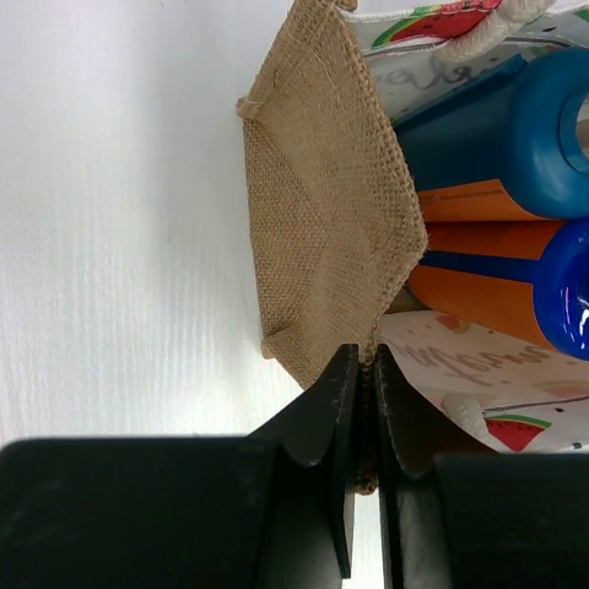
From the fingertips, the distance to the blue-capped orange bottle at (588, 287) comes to 82 millimetres.
